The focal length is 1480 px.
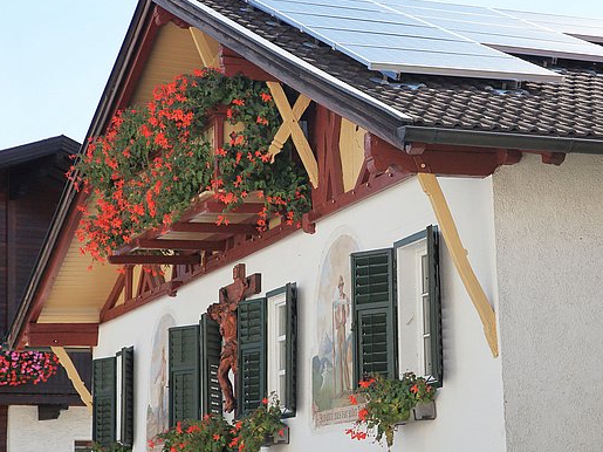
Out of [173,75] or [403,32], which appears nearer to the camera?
[403,32]

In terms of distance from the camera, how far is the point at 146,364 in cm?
1744

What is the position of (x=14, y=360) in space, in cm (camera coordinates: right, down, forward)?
(-488, 228, 2529)

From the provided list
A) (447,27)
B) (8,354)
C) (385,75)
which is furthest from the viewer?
(8,354)

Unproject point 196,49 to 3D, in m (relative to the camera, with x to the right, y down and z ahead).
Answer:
(-1.00, -1.67, 14.07)

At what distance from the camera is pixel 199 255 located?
616 inches

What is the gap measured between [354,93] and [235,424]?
17.4 ft

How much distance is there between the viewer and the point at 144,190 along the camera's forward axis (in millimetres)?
13273

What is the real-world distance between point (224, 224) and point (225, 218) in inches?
20.8

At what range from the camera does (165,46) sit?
562 inches

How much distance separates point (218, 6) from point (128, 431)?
22.8 feet

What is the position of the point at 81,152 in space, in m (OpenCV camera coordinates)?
(-2.24, -0.75, 15.15)

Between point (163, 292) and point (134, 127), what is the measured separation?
3.58 metres

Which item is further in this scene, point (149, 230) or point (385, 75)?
point (149, 230)

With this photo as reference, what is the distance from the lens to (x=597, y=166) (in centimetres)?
981

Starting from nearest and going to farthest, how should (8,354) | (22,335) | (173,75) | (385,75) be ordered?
(385,75), (173,75), (22,335), (8,354)

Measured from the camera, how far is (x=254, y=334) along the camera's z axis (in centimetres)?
1365

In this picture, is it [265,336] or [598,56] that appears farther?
[265,336]

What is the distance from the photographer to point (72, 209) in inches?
672

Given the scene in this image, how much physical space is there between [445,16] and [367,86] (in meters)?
3.26

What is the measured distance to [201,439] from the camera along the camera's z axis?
14001 mm

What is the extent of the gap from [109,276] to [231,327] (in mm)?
5129

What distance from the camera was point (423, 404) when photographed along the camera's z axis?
10295 mm
